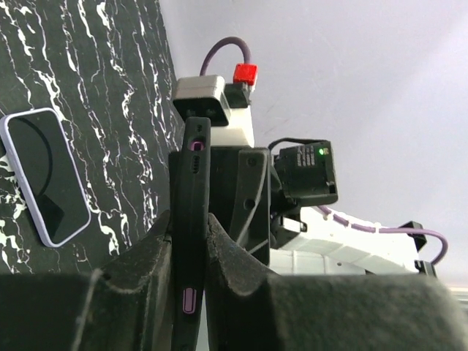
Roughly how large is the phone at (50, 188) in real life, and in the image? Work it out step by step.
Actual span ~ 15.3 cm
Opposite edges: (24, 111), (68, 240)
Span in the image = sqrt((68 - 24)**2 + (240 - 111)**2) = 136 px
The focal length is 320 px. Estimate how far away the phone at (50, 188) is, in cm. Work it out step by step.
Depth = focal length * actual span / span in the image = 320 * 15.3 / 136 = 36.0 cm
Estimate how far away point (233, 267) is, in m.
0.08
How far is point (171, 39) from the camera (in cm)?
72.9
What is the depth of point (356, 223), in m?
0.42
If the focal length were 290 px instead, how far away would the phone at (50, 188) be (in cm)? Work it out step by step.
Depth = focal length * actual span / span in the image = 290 * 15.3 / 136 = 32.6 cm
